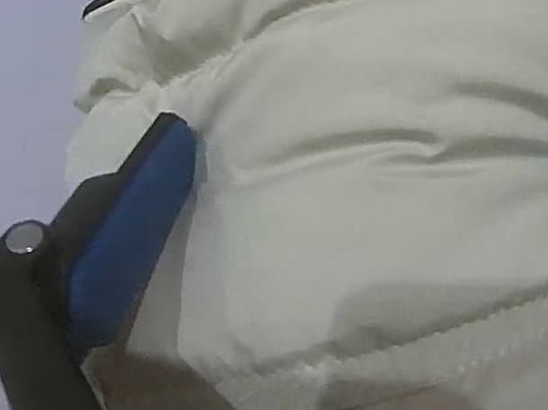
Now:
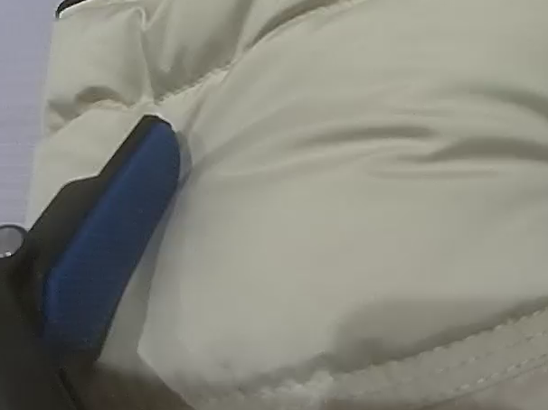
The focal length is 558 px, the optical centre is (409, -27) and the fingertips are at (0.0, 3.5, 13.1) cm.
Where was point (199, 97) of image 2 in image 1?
[212, 91]
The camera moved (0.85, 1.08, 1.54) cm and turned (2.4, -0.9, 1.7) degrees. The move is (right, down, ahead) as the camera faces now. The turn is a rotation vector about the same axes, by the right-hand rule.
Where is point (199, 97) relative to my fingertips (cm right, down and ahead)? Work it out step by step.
Same point in image 1: (212, 91)
Lens distortion: too large to triangulate
Depth ≈ 12.3 cm
Right of the camera ≈ -5.0 cm
Down from the camera ≈ 2.9 cm
Offset = (right, down, depth) - fingertips = (-5.0, 2.9, 12.3) - (0.0, 3.5, 13.1) = (-5.0, -0.6, -0.8) cm
Between the fingers? maybe
